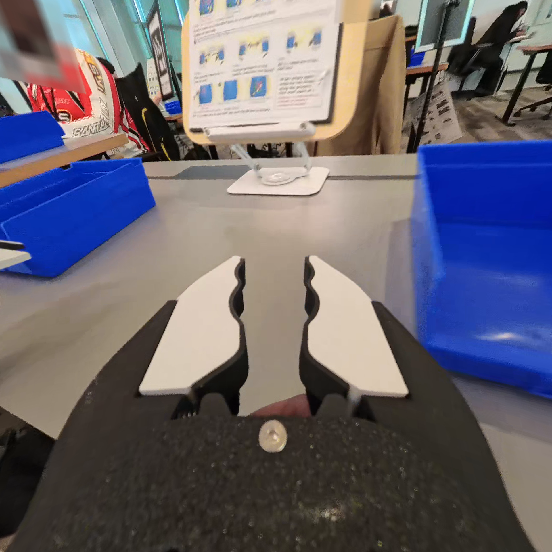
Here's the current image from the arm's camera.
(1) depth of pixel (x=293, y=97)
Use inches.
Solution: about 15.5 inches
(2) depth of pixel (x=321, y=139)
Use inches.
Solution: about 15.7 inches
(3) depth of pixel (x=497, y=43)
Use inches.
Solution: about 149.6 inches
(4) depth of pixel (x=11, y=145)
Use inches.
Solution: about 28.2 inches
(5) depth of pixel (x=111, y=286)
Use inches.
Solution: about 13.4 inches
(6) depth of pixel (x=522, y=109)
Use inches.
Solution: about 134.2 inches
